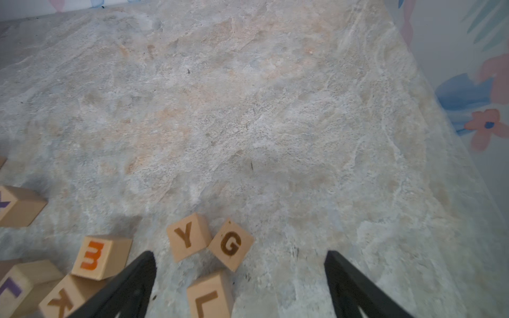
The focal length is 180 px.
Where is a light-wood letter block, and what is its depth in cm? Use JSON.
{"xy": [209, 293], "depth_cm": 14.3}
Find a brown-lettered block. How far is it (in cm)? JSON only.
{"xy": [189, 236], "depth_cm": 15.7}
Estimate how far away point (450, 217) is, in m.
0.179
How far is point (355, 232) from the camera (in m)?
0.179
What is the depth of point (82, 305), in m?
0.063
